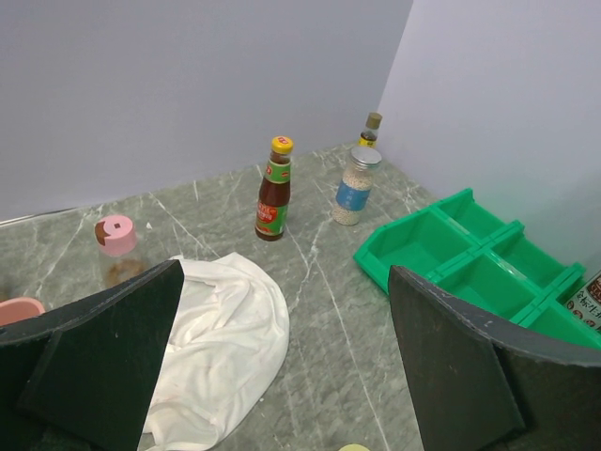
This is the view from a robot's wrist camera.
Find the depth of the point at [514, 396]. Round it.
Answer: approx. 6 cm
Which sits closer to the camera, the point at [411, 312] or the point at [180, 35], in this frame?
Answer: the point at [411, 312]
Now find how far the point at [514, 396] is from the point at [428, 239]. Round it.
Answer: approx. 67 cm
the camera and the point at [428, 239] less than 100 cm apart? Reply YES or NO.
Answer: YES
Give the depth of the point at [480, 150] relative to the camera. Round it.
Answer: approx. 77 cm
